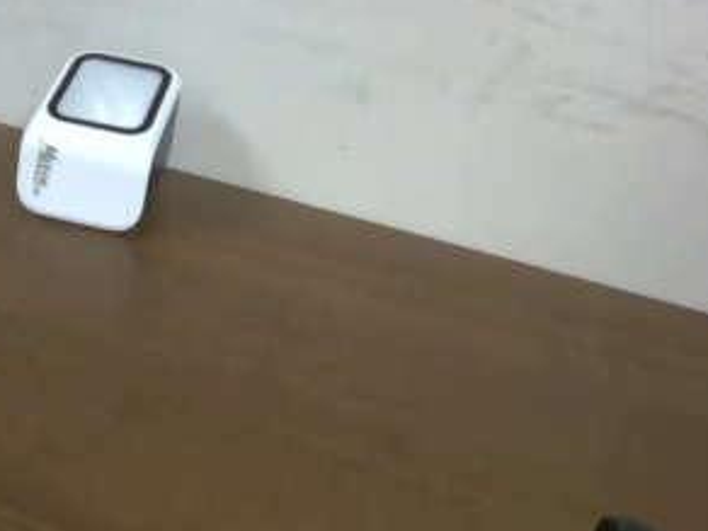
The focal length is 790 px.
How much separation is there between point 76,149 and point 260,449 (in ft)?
0.819

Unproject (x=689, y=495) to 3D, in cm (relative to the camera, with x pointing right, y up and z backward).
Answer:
(16.6, -11.7, -43.8)

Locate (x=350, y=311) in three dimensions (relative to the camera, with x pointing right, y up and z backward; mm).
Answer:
(-4, -29, -512)

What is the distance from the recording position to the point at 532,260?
0.647m

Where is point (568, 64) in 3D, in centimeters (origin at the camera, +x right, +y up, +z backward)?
(14.3, 13.8, -57.7)

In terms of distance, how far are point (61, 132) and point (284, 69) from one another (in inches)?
7.23

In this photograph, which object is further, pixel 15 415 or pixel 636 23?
pixel 636 23

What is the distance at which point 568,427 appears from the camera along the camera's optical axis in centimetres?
46.4

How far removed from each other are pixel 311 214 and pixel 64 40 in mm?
248

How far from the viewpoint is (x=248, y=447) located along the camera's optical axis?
37.3 cm

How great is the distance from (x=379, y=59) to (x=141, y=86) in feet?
0.574

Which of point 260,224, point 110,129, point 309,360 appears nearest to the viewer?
point 309,360

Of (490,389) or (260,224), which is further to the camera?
(260,224)

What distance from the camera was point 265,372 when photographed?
431 mm

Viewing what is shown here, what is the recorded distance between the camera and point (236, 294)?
0.494 meters

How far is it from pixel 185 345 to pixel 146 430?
0.251 feet

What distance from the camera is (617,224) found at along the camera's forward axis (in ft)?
2.054

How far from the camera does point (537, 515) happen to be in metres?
0.390

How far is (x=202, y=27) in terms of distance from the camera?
0.595 metres

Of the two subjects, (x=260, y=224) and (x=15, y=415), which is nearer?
(x=15, y=415)

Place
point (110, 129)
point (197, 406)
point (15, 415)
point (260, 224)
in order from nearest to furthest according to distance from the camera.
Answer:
point (15, 415), point (197, 406), point (110, 129), point (260, 224)

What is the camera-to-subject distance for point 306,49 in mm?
594
